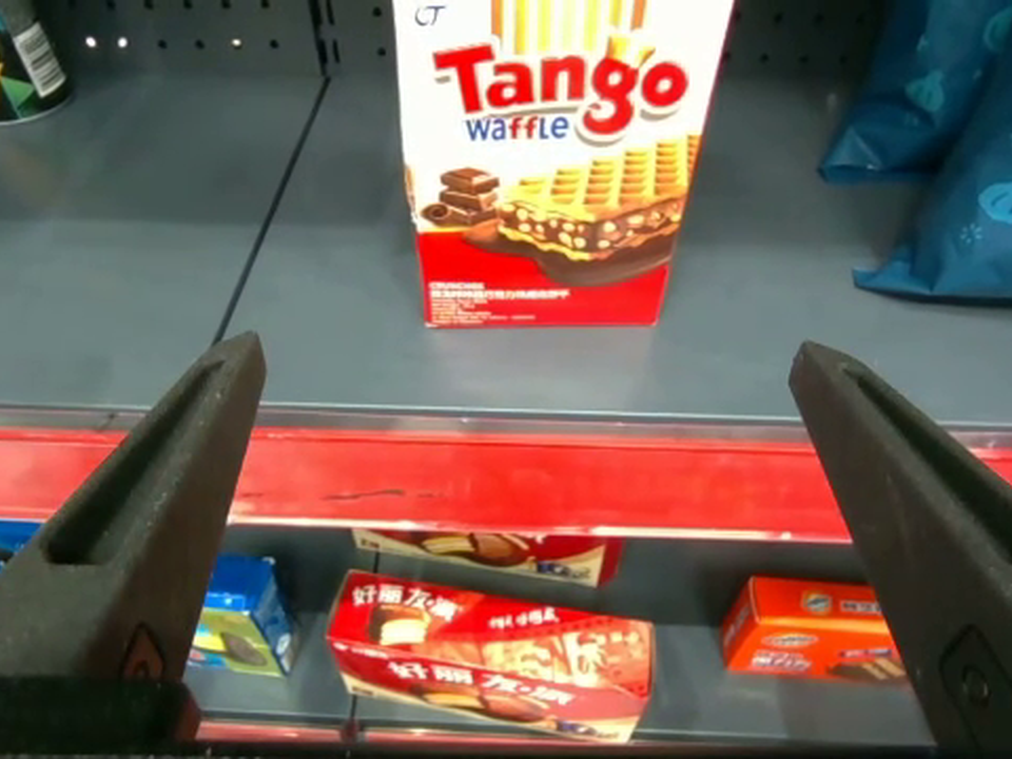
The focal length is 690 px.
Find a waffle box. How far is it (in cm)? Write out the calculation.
Position in the image: (549, 157)
Endpoints: (403, 164), (694, 164)
Size in the image = 694 - 403 = 291 px
True size: about 9.9 cm
Distance = focal length * true size / size in the image = 690 * 9.9 / 291 = 23.5 cm
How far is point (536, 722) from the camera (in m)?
0.540
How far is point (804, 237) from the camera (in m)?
0.327
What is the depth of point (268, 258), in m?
0.318
